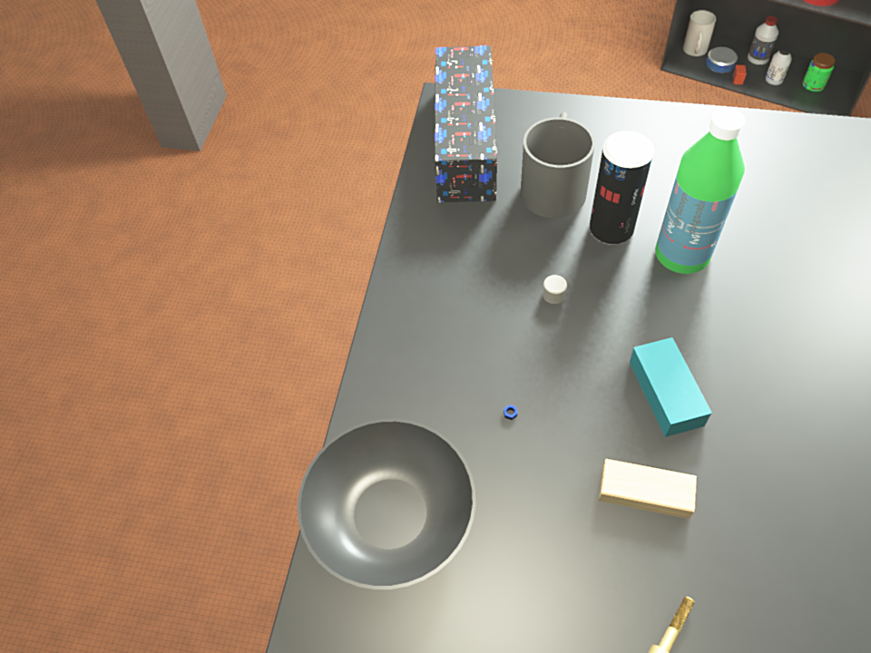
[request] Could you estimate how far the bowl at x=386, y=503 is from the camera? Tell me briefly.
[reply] Somewhere near 76.3 centimetres.
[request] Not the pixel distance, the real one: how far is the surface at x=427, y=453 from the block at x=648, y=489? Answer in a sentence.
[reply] My estimate is 21.1 centimetres.
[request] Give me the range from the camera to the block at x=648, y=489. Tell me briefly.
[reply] Close to 74.1 centimetres.
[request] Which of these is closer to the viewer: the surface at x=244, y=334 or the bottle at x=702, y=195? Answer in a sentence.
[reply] The bottle at x=702, y=195 is the nearer one.
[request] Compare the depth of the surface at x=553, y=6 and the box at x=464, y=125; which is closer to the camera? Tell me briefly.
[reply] The box at x=464, y=125, I think.
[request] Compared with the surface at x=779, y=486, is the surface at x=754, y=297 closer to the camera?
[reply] no
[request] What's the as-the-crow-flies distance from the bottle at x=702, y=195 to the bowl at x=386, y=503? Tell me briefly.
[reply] Just about 43.9 centimetres.
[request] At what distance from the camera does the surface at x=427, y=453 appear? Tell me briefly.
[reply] 77.2 centimetres, roughly.
